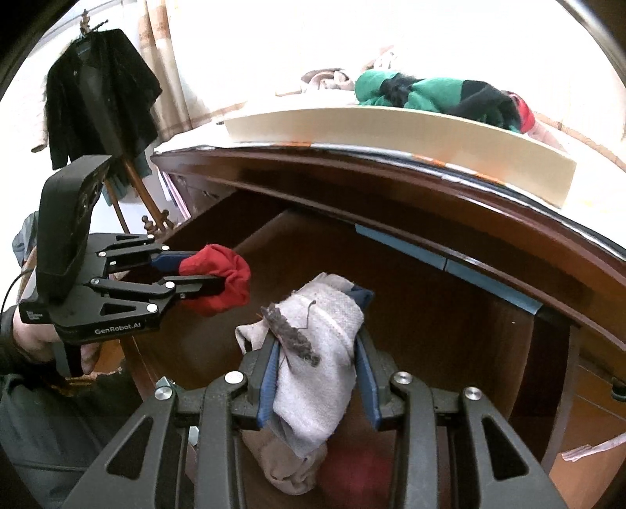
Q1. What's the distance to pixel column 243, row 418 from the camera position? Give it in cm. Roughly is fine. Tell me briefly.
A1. The camera sees pixel column 243, row 418 at a depth of 6 centimetres.

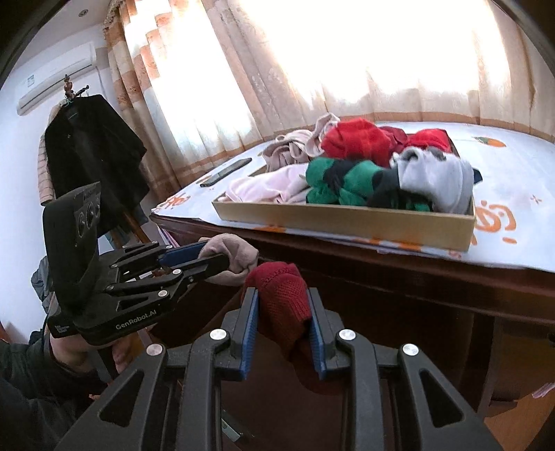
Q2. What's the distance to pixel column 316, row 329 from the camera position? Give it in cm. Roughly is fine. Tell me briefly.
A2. The camera sees pixel column 316, row 329 at a depth of 8 centimetres.

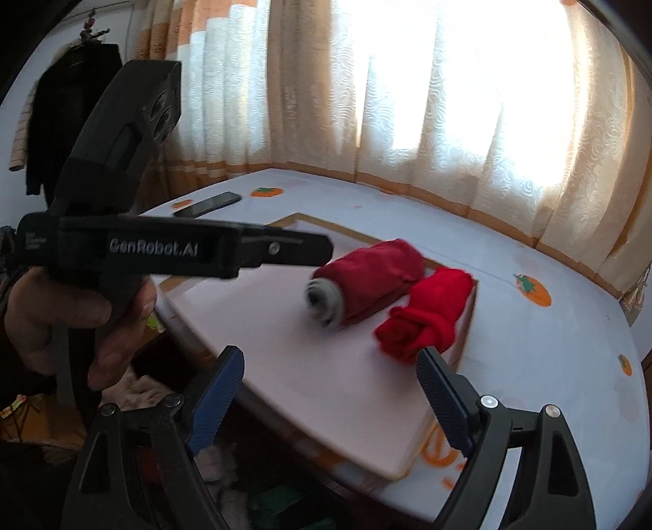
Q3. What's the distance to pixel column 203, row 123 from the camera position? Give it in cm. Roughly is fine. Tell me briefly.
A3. The camera sees pixel column 203, row 123 at a depth of 77 centimetres.

